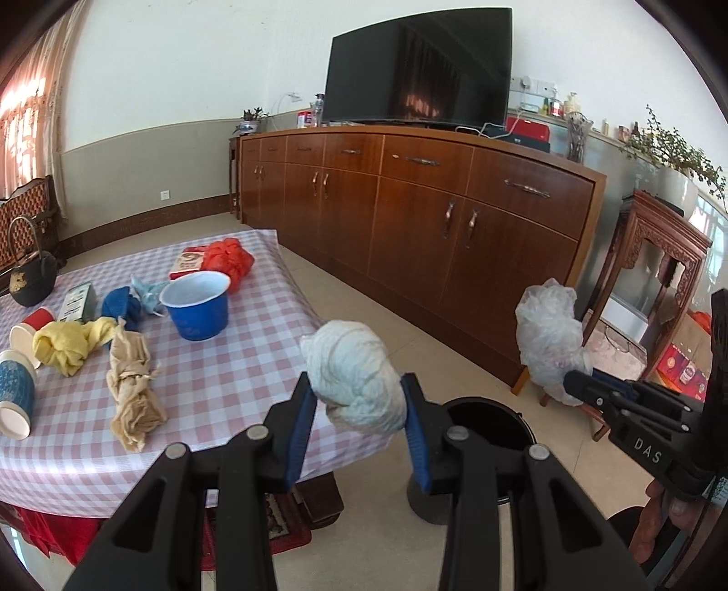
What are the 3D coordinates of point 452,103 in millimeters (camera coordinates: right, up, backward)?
(412, 882, -896)

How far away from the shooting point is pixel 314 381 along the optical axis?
0.100 metres

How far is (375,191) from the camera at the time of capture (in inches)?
41.46

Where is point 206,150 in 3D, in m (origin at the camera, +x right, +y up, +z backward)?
(-1.406, 1.509, -2.030)

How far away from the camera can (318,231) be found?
1.419m

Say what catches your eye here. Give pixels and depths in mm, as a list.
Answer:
- white paper wad [353,378]: 93 mm
- bag [551,346]: 166 mm

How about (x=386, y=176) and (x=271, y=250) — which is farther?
(x=386, y=176)

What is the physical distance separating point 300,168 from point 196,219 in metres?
1.554

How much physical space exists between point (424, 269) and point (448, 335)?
267 mm

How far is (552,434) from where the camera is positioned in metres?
0.688

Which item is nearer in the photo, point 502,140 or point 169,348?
point 169,348

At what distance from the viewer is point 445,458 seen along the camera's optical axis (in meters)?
0.069

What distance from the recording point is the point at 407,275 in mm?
1076

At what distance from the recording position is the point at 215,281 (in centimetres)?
30.5

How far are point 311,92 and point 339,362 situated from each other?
7.693 ft

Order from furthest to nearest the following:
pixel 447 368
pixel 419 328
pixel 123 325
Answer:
pixel 419 328 > pixel 447 368 > pixel 123 325

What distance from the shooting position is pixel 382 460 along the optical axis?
62.8cm

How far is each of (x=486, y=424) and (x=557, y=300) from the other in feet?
1.501
